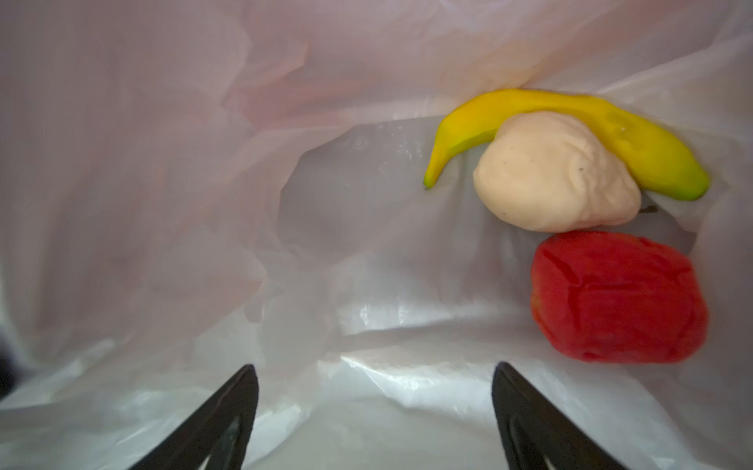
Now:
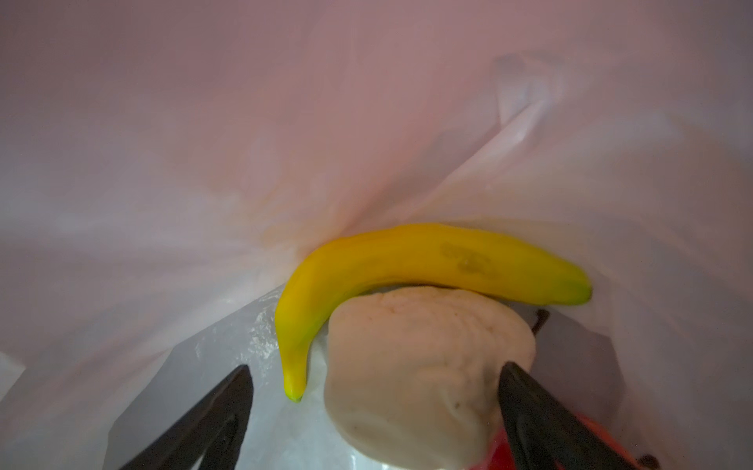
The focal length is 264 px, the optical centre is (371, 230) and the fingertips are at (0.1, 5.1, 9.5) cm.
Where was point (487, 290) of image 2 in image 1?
[627, 158]
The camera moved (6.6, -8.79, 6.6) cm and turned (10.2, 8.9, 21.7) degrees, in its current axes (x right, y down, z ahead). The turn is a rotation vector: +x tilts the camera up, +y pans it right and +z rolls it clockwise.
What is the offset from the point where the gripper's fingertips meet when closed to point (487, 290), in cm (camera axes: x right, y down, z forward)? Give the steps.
Same point in image 1: (627, 158)
Lens distortion: small
With the camera's turn undone = (627, 158) rotated by (-10.2, -8.9, -21.7) degrees = (520, 143)
Parallax in y = 143 - 290 = -147 px
Pixels from centre = 143 - 230 = -87 px
Depth = (focal length * move down - pixels from centre * move ahead) / parallax = (264 * (-8.79) - (-87) * 6.6) / (-147) = (-2320.56 - (-574.2)) / (-147) = -1746.36 / (-147) = 11.9 cm
Right of the camera ~ 5.2 cm
Down from the camera ~ 2.5 cm
From the fingertips = (right, down, depth) - fingertips = (5.2, 2.5, 11.9) - (0.1, 5.1, 9.5) = (5.1, -2.6, 2.4) cm
Is that point where the fingertips would close? no
